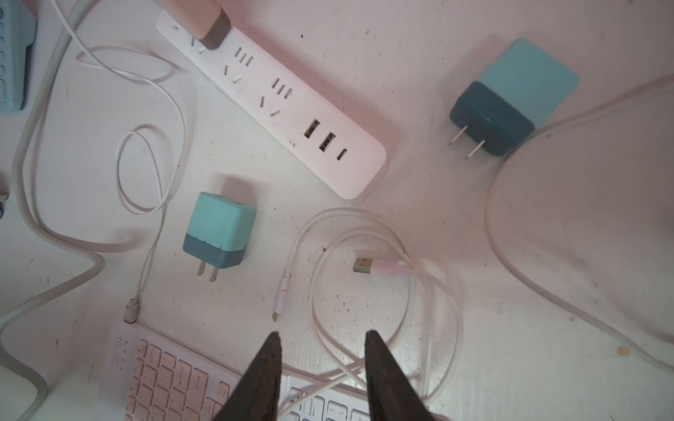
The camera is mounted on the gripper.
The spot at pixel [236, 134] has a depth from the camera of 8.0 in.
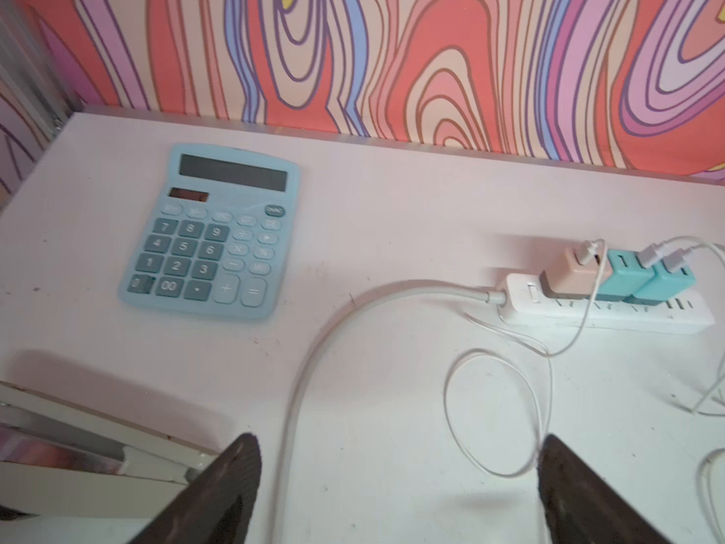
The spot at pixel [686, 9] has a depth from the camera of 12.8 in.
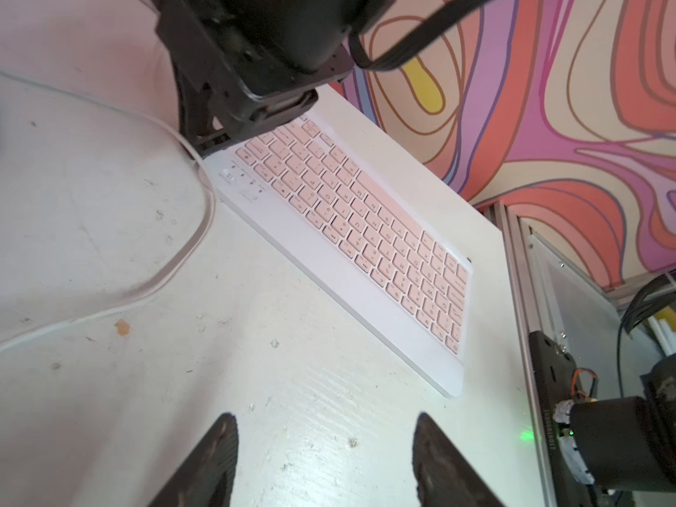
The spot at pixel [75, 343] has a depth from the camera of 5.0 in.
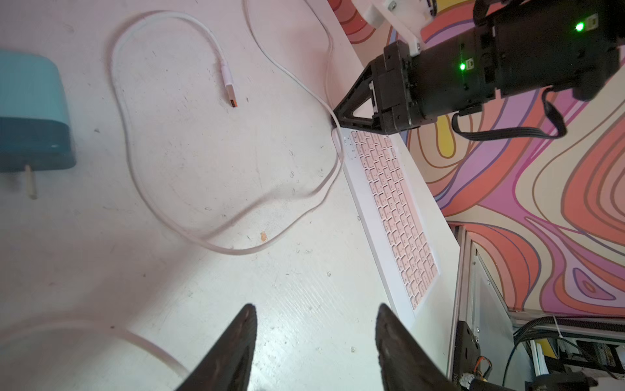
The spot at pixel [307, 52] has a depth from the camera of 10.8 in.
